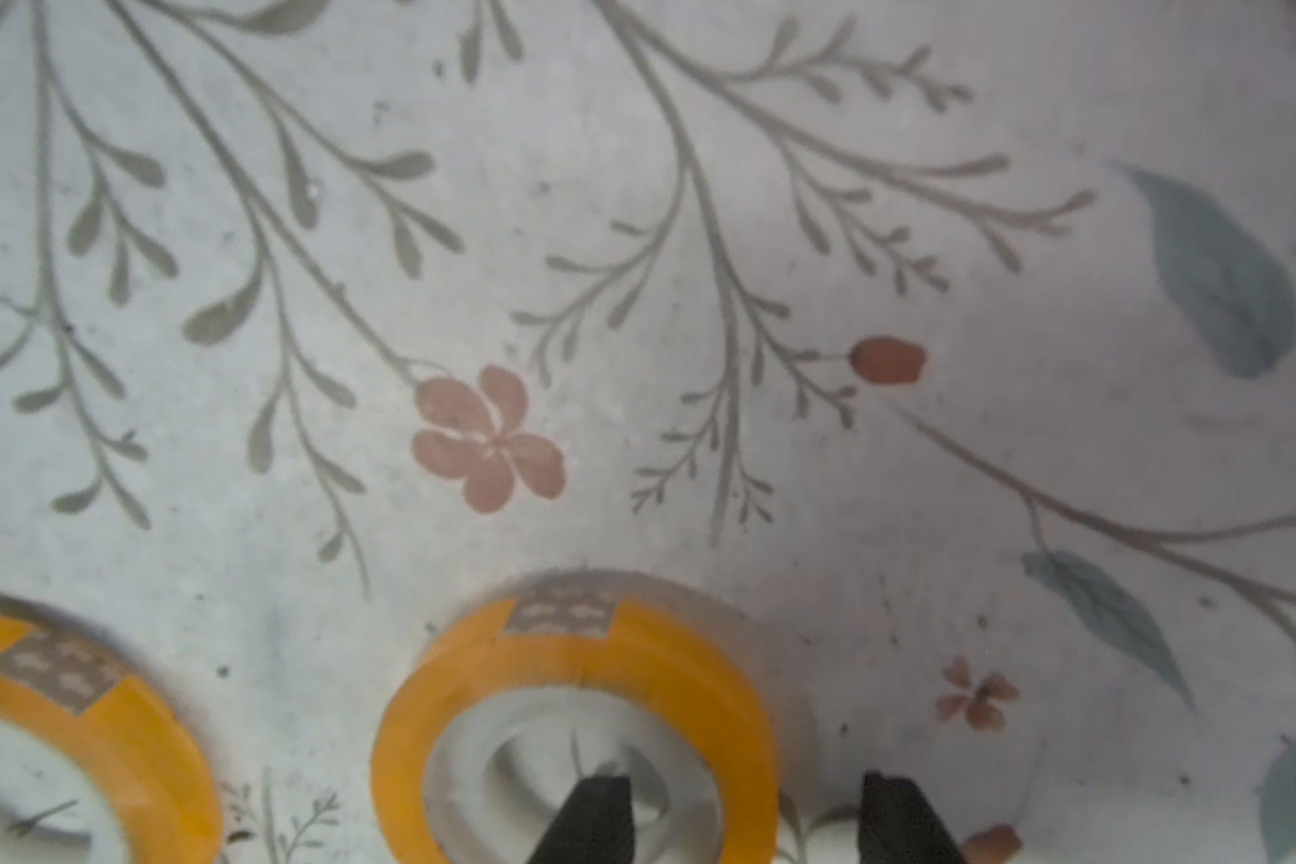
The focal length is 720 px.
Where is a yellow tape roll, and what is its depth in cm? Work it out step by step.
Location: (562, 665)
Opposite edges: (378, 730), (777, 807)
Size in pixels = sqrt((777 - 378)**2 + (807 - 730)**2) = 406 px
Physical size ~ 5.4 cm
Distance = focal length * physical size / size in pixels = 720 * 5.4 / 406 = 9.6 cm
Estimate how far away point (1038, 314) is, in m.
0.080
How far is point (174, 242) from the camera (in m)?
0.083
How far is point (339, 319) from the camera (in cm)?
8.5
